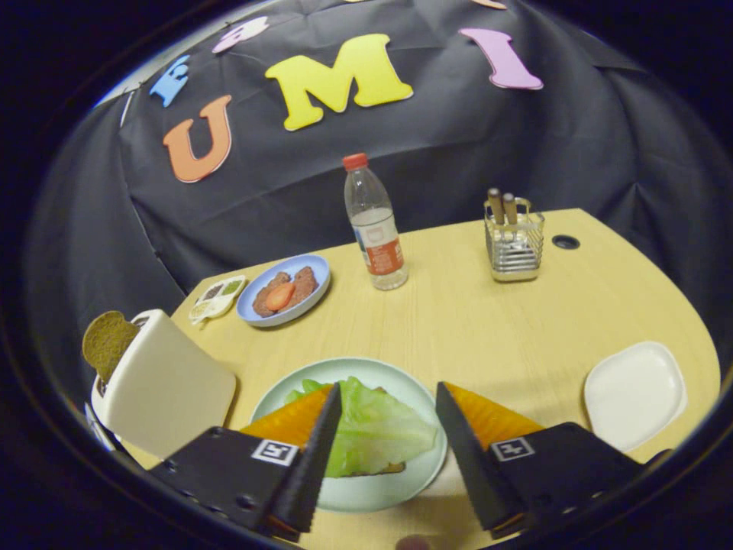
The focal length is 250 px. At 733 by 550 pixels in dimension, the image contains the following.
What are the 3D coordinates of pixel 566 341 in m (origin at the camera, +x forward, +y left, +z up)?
(0.208, -0.233, -0.089)

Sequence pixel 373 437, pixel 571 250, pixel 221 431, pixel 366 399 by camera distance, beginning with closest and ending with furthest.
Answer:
pixel 221 431 < pixel 373 437 < pixel 366 399 < pixel 571 250

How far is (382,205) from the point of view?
334 mm

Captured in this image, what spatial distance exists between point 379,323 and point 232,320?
1.116 feet

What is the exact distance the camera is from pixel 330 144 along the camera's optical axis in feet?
1.912

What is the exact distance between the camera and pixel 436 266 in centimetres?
42.7

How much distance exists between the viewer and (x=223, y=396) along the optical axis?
253 millimetres

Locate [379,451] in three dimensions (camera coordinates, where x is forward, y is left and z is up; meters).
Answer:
(0.160, -0.006, -0.177)

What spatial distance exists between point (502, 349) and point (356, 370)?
0.172 meters

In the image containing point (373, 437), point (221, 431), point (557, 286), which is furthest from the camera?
point (557, 286)

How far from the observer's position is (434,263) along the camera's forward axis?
1.420 feet

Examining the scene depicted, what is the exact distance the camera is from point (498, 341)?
0.832 ft

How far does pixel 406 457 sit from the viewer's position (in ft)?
0.495

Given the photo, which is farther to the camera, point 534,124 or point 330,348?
point 534,124

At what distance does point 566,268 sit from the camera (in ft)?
0.982

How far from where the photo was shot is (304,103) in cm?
50.8

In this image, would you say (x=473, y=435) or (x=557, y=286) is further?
(x=557, y=286)

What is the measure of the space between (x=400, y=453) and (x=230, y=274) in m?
0.747

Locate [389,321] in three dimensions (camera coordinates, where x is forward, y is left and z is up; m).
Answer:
(0.351, -0.032, -0.077)

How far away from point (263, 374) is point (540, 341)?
0.382 metres

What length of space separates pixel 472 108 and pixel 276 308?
71.4 centimetres

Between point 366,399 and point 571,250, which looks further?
point 571,250

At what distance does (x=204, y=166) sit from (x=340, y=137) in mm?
491
